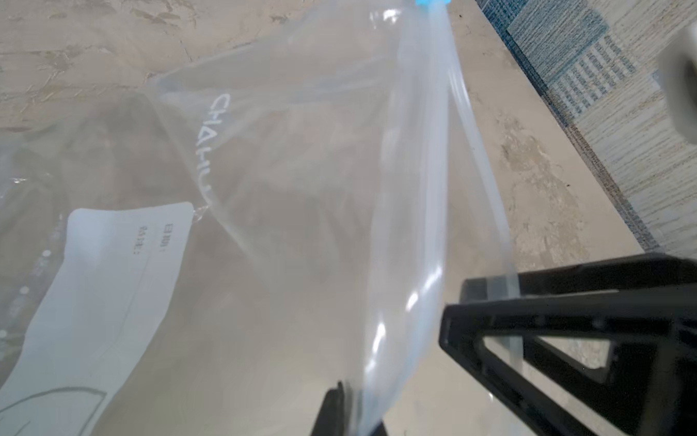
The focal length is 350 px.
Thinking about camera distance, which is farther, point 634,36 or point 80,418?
point 634,36

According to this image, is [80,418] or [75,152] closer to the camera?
[80,418]

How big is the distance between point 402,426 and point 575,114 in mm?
527

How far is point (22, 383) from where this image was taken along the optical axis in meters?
0.200

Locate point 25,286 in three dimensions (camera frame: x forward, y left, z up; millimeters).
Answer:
(219, 202, -40)

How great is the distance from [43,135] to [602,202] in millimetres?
611

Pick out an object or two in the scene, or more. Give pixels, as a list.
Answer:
- zipper (492, 188)
- zip-top bag (292, 233)

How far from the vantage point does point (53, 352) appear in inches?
8.28

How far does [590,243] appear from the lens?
1.392 ft

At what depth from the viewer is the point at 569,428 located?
0.103 meters

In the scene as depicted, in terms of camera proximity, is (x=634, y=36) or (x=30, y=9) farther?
(x=634, y=36)

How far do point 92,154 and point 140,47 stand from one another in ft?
0.382

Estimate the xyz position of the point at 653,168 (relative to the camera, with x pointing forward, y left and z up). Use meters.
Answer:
(0.477, -0.424, 0.065)

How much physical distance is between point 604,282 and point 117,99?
0.353 metres

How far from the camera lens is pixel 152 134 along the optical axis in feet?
0.949

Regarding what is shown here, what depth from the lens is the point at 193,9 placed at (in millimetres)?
362

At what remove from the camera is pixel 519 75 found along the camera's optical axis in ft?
1.750

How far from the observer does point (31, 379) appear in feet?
0.663
